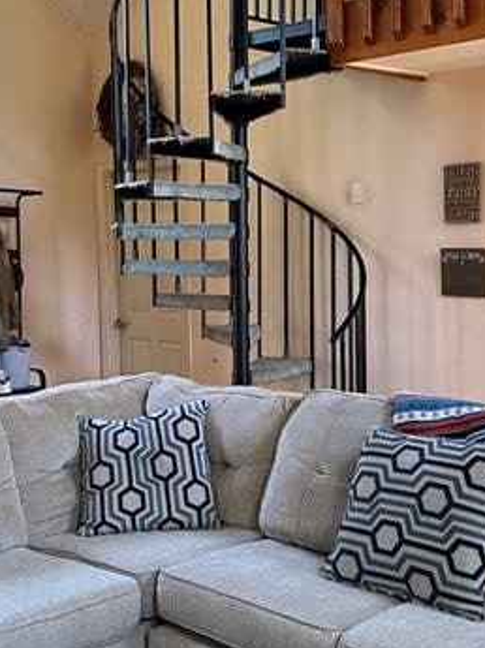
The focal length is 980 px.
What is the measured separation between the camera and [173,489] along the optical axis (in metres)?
3.16

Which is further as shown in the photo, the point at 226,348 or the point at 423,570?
the point at 226,348

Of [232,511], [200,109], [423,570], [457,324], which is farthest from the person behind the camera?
[200,109]

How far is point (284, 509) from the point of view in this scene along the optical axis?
9.82 feet

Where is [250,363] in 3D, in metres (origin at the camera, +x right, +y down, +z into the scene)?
(0.04, 0.21, 5.27)

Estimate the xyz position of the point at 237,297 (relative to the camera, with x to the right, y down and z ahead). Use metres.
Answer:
(-0.02, -0.13, 4.77)

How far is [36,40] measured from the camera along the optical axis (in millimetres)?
6469

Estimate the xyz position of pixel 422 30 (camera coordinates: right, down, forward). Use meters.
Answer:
(0.72, -1.18, 3.96)

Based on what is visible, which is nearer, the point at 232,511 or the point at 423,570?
the point at 423,570

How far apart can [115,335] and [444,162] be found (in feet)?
9.22

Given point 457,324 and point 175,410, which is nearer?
point 175,410

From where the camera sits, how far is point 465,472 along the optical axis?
8.17 ft

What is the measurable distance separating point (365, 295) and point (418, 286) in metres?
0.31

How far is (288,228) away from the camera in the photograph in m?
5.70

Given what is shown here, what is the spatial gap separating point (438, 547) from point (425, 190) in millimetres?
2986

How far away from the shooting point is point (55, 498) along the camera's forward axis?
10.3ft

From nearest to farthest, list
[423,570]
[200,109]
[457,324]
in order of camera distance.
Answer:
1. [423,570]
2. [457,324]
3. [200,109]

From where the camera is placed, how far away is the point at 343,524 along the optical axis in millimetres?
2704

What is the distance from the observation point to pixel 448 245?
507cm

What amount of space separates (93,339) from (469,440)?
181 inches

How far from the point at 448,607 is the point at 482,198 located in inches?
115

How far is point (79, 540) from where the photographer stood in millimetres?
3053

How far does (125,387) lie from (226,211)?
2.66 meters
